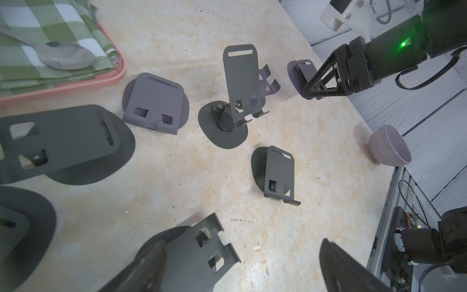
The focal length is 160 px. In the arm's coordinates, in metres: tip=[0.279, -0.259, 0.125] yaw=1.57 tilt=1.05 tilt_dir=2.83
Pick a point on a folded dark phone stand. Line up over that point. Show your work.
Folded dark phone stand: pixel (192, 255)
Going straight down, the gripper lands at: (197, 248)
Gap right in the picture ~ -0.004 m
Gap up in the picture ~ -0.005 m
Picture right, in the arm's axes = (cos(yaw), sin(yaw)) = (cos(1.57), sin(1.57)) = (0.001, 1.000)
Picture up, in the arm's axes = (-sin(yaw), cos(yaw)) = (-1.000, 0.001)
Move = gap right * picture right + gap up * picture up = -0.004 * (0.001, 1.000) + (-0.005) * (-1.000, 0.001) = (0.005, -0.004) m
Target = tip + move = (0.279, -0.259) + (0.005, -0.004) = (0.284, -0.263) m
Distance to move = sqrt(0.005**2 + (-0.004)**2) = 0.006 m
Lined up before moving (within 0.02 m)? 0.006 < 0.02, so yes
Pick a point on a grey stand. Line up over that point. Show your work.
Grey stand: pixel (241, 75)
Going straight down, the gripper lands at: (197, 248)
Gap right in the picture ~ 0.013 m
Gap up in the picture ~ 0.169 m
Picture right, in the arm's axes = (cos(yaw), sin(yaw)) = (cos(1.57), sin(1.57)) = (0.001, 1.000)
Picture up, in the arm's axes = (-sin(yaw), cos(yaw)) = (-1.000, 0.001)
Move = gap right * picture right + gap up * picture up = 0.013 * (0.001, 1.000) + 0.169 * (-1.000, 0.001) = (-0.169, 0.013) m
Target = tip + move = (0.279, -0.259) + (-0.169, 0.013) = (0.110, -0.246) m
Distance to move = sqrt((-0.169)**2 + 0.013**2) = 0.169 m
Lined up before moving (within 0.02 m)? 0.169 >= 0.02, so no
